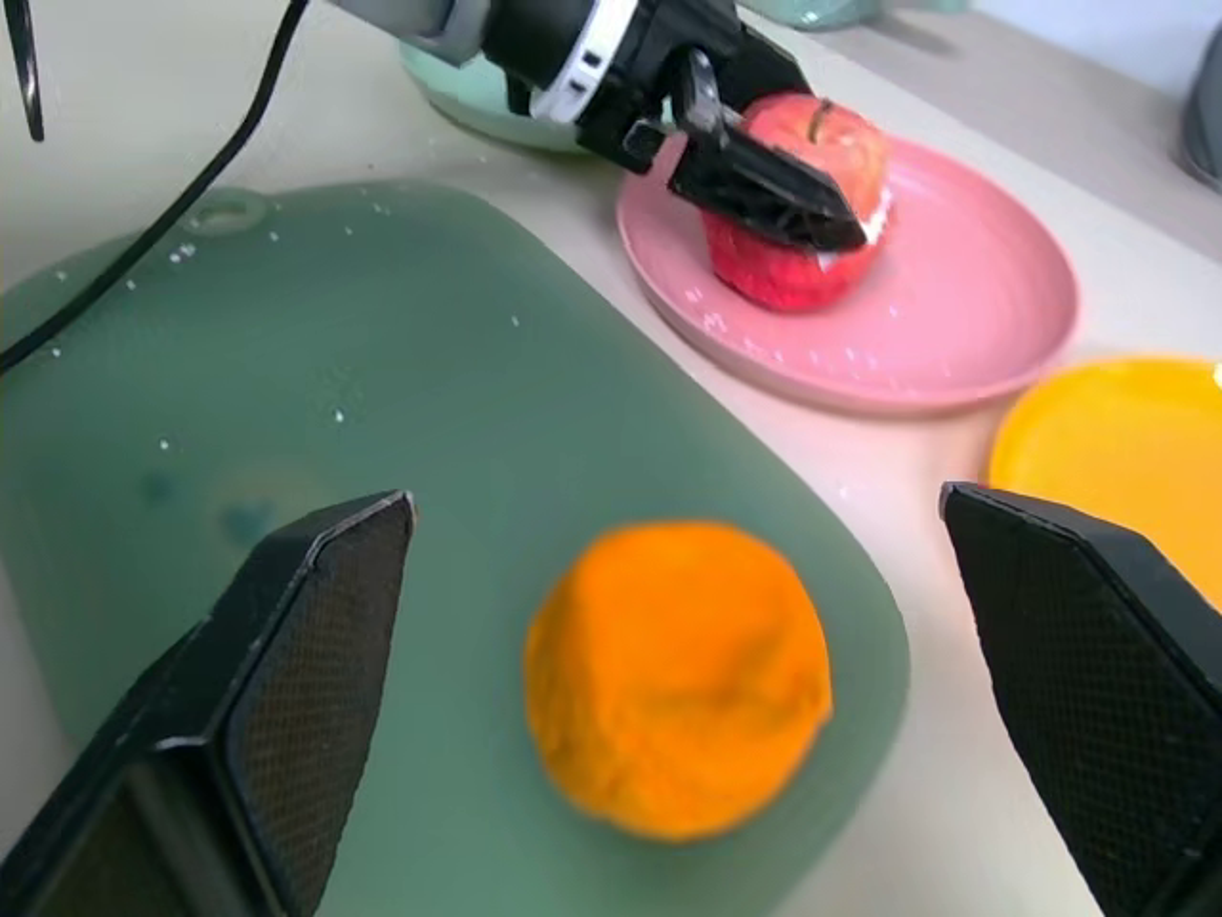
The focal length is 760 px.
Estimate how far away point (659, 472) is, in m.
0.251
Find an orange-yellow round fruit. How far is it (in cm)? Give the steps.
Position in the image: (680, 681)
Endpoints: (668, 522), (688, 839)
Apparent size = sqrt((688 - 668)^2 + (839 - 522)^2) = 318 px
Actual size ≈ 6.5 cm
Distance from the camera = focal length * actual size / apparent size = 760 * 6.5 / 318 = 15.5 cm
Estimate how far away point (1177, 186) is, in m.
0.429
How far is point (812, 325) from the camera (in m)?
0.303
